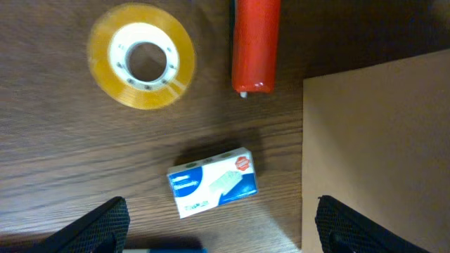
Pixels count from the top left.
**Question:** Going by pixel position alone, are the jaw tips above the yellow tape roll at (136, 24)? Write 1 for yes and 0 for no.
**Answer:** 0

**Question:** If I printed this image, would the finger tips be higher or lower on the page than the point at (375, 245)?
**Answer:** higher

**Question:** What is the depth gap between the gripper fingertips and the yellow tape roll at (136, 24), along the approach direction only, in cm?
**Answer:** 6.2 cm

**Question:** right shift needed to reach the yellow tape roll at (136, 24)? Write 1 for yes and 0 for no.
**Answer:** 0

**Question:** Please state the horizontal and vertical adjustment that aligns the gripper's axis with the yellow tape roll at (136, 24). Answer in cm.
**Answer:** 4.7 cm left, 6.8 cm up

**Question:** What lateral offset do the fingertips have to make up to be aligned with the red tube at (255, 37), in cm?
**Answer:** 1.6 cm right

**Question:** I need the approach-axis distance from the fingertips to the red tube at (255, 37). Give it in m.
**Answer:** 0.057 m

